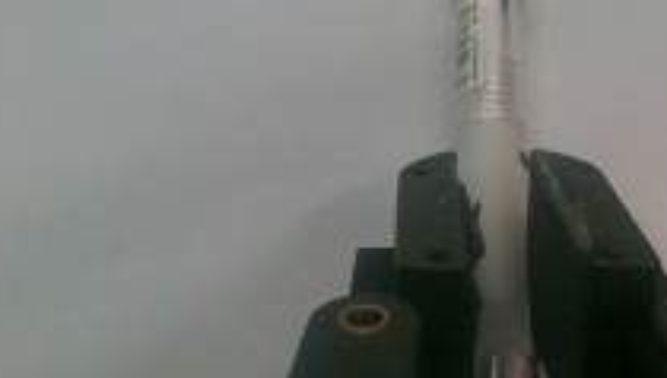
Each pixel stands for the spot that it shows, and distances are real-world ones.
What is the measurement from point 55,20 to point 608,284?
4.80 inches

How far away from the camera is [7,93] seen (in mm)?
138

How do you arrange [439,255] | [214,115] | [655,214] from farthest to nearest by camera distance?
[214,115], [655,214], [439,255]

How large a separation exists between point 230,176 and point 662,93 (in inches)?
3.13

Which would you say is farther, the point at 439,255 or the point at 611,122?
the point at 611,122

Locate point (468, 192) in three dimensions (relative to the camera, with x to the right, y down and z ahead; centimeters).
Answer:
(2.0, 0.0, 9.8)

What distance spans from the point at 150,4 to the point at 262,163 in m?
0.05

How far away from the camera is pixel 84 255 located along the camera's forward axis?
118 millimetres

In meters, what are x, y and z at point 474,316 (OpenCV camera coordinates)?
(0.016, 0.015, 0.078)

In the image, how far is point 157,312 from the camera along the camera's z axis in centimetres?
11.1

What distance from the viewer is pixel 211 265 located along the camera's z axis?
11.4 cm

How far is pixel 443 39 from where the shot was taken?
0.426 ft

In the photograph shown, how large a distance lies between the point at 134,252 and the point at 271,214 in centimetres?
2.3

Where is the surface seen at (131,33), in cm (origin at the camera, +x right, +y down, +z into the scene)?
(-3.9, -3.1, 14.3)

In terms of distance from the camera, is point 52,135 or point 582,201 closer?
point 582,201

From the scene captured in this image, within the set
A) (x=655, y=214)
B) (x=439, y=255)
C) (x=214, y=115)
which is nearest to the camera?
(x=439, y=255)

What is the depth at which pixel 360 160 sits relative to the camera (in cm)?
12.1

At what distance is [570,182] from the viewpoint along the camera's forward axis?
3.49 inches

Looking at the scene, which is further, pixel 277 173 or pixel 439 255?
pixel 277 173

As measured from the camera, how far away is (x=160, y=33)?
0.14 meters

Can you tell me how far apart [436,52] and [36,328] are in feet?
0.27

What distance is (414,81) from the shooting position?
0.13m

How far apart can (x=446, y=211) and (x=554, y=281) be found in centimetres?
1.6
